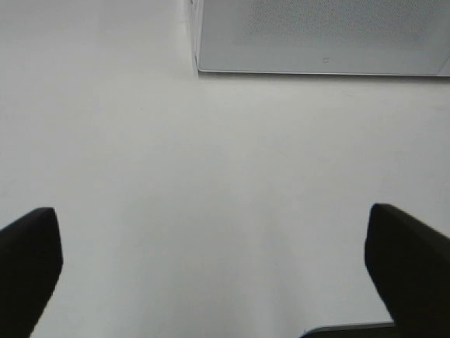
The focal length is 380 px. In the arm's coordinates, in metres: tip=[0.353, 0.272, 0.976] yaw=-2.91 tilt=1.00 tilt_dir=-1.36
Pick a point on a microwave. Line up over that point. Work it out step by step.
Microwave: at (319, 19)
Spot straight below the gripper: below the image
Gap right in the image ≈ 0.136 m
Gap up in the image ≈ 0.345 m
Image right, in the arm's axes = (cos(yaw), sin(yaw)) = (cos(-2.91), sin(-2.91)) = (-0.973, -0.230)
Image up, in the arm's axes = (-sin(yaw), cos(yaw)) = (0.230, -0.973)
Move = gap right * image right + gap up * image up = 0.136 * (-0.973, -0.230) + 0.345 * (0.230, -0.973) = (-0.053, -0.367) m
Goal = tip + move = (0.353, 0.272) + (-0.053, -0.367) = (0.300, -0.095) m
Distance to move = sqrt((-0.053)^2 + (-0.367)^2) = 0.371 m
Lined up before moving (within 0.02 m)? 0.371 >= 0.02, so no
